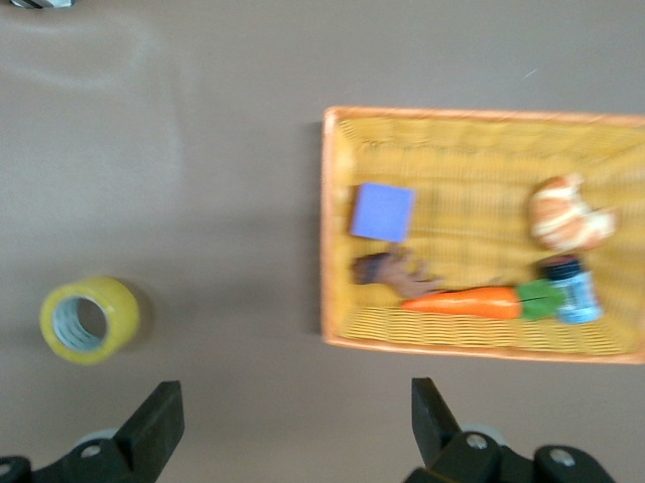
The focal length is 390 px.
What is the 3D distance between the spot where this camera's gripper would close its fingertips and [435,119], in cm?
35.8

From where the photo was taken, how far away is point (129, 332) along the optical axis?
508 mm

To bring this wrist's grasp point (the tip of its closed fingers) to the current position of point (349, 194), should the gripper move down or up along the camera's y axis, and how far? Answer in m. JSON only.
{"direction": "up", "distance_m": 0.119}

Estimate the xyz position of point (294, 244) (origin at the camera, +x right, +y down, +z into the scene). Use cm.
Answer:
(-4.0, 0.1, 52.4)

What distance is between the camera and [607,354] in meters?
0.472

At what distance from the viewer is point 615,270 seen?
490mm

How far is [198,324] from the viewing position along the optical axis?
54.6cm

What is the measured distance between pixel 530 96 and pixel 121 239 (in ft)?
1.873

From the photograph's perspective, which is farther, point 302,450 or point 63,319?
point 302,450

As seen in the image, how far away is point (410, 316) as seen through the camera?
1.682 feet

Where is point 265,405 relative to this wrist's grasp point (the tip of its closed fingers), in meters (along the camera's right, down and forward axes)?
(-0.074, 0.172, 0.392)

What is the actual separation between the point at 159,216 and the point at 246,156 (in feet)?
0.478

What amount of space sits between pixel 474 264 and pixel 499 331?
0.091 metres

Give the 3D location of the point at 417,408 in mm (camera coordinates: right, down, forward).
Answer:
(33, 59, 139)

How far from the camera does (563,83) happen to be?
0.482 metres

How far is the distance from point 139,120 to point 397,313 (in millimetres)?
428

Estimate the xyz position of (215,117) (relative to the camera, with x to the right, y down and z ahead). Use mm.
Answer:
(-144, -165, 509)

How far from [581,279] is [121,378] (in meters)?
0.631

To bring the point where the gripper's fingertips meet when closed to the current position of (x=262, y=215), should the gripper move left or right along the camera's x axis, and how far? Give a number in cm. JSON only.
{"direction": "left", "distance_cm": 7.3}

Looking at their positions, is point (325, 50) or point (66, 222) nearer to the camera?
point (325, 50)

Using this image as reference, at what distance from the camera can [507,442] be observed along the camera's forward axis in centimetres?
54.6

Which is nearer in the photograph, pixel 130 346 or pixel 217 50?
pixel 217 50

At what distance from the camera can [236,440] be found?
22.26 inches

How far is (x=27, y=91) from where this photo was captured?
1.699ft

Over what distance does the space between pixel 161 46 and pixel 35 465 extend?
2.083ft
